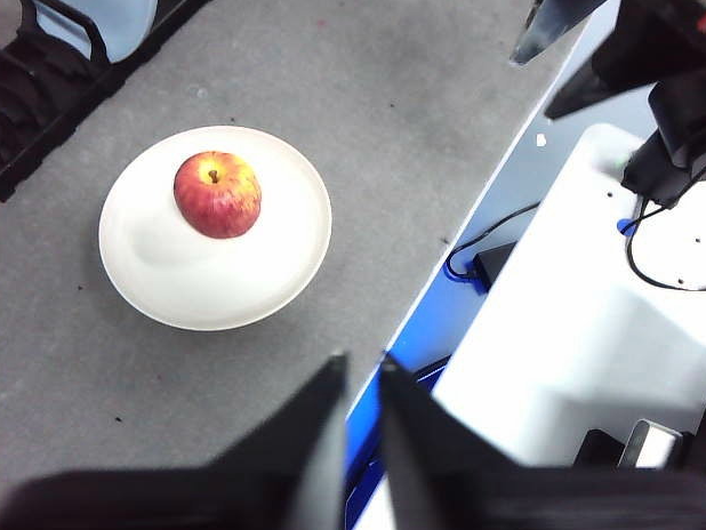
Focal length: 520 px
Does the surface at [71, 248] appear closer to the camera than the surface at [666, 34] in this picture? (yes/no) no
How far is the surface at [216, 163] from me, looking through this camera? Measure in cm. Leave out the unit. 43.8
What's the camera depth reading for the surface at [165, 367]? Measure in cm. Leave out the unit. 44.1
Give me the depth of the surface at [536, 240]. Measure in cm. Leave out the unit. 48.9
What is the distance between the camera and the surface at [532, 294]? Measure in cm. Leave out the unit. 46.9
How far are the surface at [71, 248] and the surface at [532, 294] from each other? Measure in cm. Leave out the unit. 42.2
